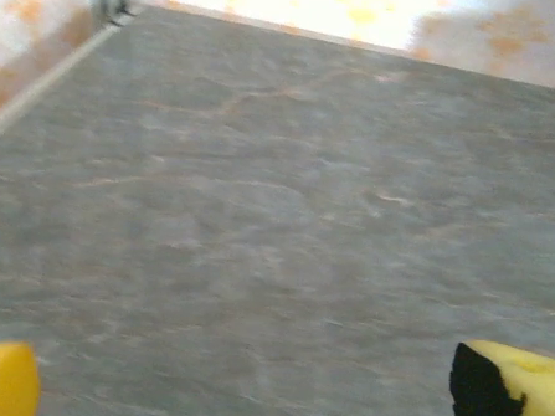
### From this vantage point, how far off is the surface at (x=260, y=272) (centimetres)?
28.7 centimetres

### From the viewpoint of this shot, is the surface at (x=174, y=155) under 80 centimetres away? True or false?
true

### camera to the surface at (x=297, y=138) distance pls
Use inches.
15.0 inches

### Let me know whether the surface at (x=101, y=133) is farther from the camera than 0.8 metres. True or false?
false

